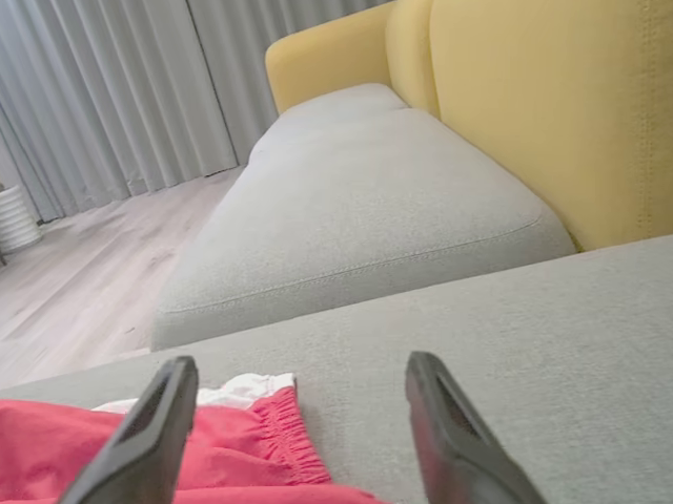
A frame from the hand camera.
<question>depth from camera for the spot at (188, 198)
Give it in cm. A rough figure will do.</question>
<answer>327 centimeters.</answer>
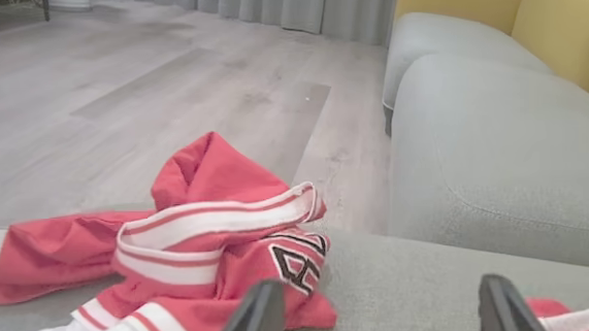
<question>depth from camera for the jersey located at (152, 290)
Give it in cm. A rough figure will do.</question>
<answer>30 centimeters.</answer>
